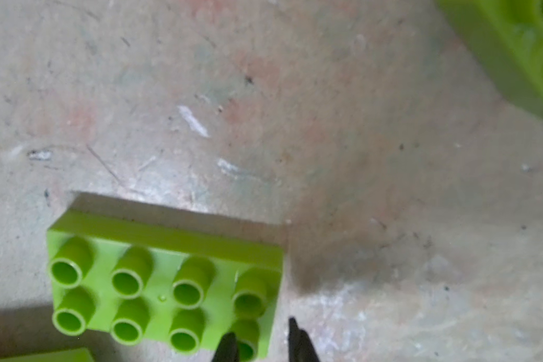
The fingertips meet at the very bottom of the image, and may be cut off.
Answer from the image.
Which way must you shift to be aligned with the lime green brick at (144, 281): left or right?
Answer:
left
